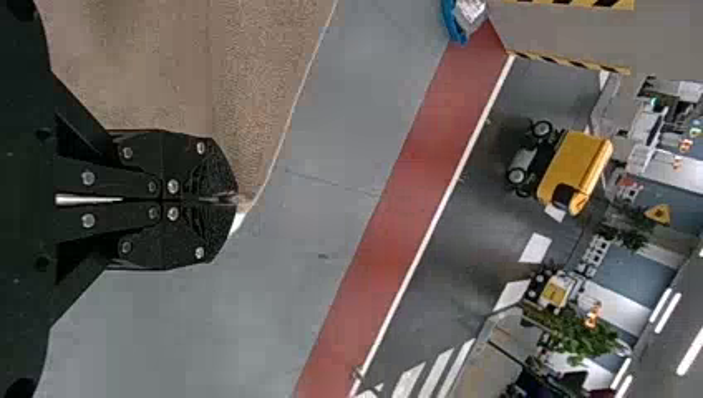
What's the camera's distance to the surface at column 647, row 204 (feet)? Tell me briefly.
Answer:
Close to 37.7 ft.
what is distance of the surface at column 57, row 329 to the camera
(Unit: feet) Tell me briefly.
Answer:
Approximately 3.8 ft.
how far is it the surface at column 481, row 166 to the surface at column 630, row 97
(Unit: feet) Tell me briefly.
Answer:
About 14.3 ft.
